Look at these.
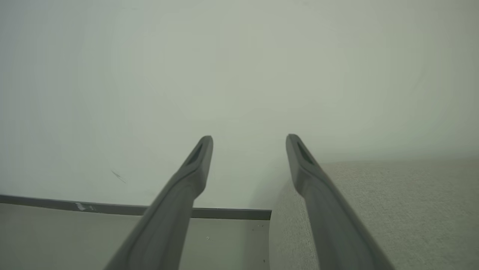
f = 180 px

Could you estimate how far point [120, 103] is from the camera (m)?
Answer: 0.420
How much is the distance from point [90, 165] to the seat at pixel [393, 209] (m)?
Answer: 0.682
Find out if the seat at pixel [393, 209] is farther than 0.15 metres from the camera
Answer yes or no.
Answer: Yes
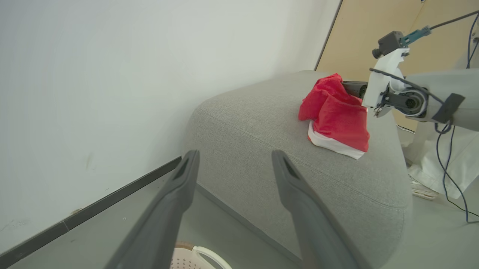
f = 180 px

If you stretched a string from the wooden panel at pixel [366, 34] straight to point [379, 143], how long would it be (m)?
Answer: 1.167
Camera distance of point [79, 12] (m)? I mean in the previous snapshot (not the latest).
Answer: 0.331
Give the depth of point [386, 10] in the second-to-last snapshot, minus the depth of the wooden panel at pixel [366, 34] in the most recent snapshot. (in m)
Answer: -0.895
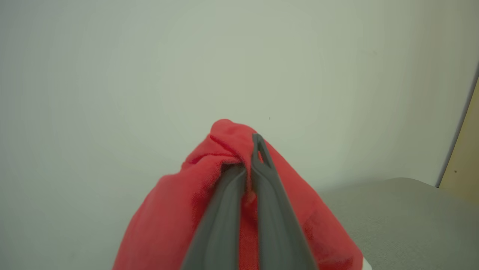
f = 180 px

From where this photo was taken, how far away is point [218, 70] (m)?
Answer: 0.432
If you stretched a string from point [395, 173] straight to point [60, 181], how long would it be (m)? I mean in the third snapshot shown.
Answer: 1.054
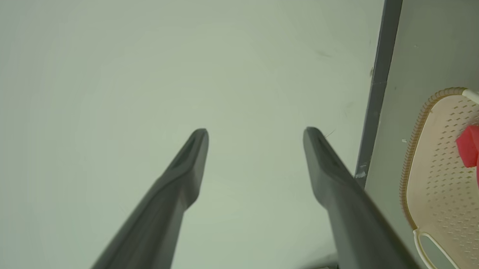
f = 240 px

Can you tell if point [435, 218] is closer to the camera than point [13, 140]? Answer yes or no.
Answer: Yes
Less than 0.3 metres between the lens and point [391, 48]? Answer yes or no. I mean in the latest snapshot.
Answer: No
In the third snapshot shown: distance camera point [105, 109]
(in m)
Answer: 0.406
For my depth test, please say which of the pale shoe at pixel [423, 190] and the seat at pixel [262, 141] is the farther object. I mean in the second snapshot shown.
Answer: pale shoe
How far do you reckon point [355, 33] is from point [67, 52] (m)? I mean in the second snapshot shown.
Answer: 1.518
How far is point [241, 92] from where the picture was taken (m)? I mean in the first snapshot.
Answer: 0.383
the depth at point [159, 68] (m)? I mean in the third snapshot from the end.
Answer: 0.461
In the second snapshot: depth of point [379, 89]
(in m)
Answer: 0.294
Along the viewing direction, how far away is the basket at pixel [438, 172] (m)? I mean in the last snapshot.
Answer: 0.410
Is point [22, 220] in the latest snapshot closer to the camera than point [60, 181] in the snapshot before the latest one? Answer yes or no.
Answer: No
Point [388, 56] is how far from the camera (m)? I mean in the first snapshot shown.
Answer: 0.325
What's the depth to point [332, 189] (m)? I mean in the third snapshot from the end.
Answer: 0.321
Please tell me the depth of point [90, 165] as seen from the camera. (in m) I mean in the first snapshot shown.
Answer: 0.524
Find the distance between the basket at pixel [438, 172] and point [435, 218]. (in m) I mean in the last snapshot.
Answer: 0.083
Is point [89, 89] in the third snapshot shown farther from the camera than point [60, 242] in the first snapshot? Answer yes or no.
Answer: No
